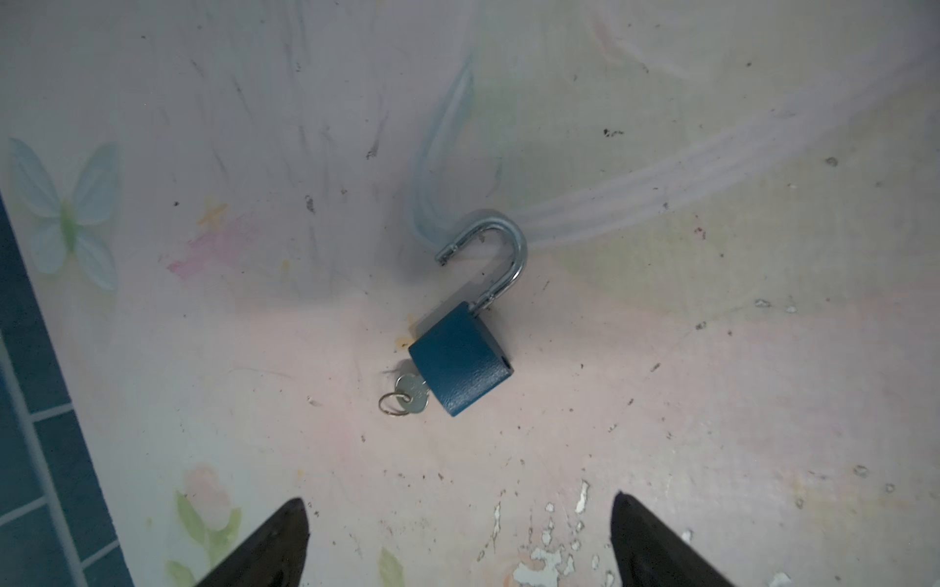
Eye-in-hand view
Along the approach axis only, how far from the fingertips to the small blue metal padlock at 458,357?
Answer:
6.2 cm
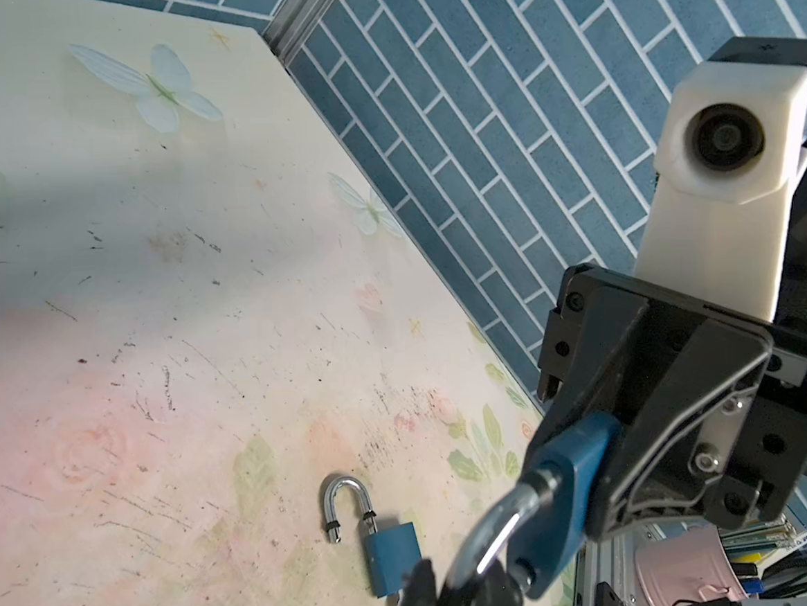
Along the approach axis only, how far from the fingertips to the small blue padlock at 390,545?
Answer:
17.1 cm
